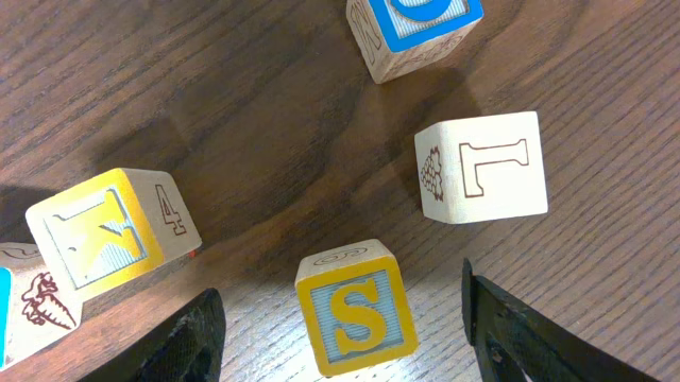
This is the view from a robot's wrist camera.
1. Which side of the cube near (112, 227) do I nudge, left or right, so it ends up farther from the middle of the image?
Right.
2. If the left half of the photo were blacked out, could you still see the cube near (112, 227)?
No.
